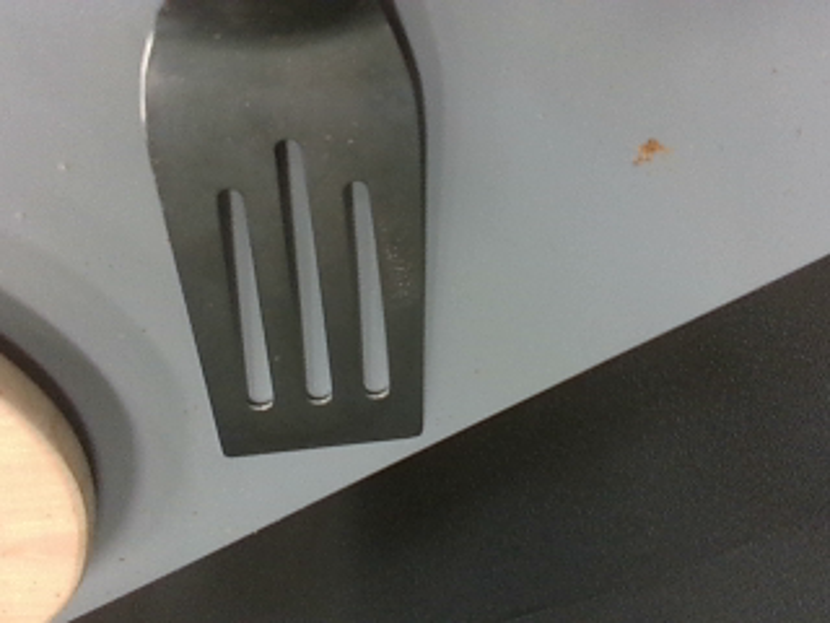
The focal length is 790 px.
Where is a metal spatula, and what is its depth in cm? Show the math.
Position in the image: (284, 112)
Edges: (169, 231), (422, 204)
Size in the image = sqrt((422 - 169)^2 + (231 - 204)^2) = 254 px
Physical size ≈ 4.2 cm
Depth = focal length * physical size / size in the image = 790 * 4.2 / 254 = 13.1 cm
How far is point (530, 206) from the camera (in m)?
0.141
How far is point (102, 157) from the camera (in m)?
0.126
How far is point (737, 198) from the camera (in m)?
0.144
